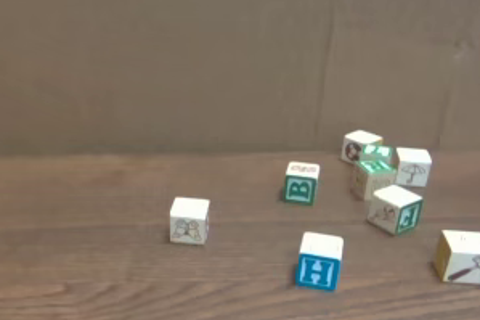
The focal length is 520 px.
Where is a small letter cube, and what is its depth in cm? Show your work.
Location: (318, 269)
Endpoints: (314, 288), (325, 235)
Span in pixels = √((325 − 314)² + (288 − 235)²) = 54 px
True span ≈ 4.1 cm
Distance from the camera = focal length × true span / span in pixels = 520 × 4.1 / 54 = 39.5 cm
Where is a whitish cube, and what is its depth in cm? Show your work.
Location: (464, 258)
Endpoints: (463, 281), (467, 232)
Span in pixels = √((467 − 463)² + (281 − 232)²) = 49 px
True span ≈ 3.8 cm
Distance from the camera = focal length × true span / span in pixels = 520 × 3.8 / 49 = 40.3 cm
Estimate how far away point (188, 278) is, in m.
0.409
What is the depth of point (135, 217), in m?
0.495
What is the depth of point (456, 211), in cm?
49.4
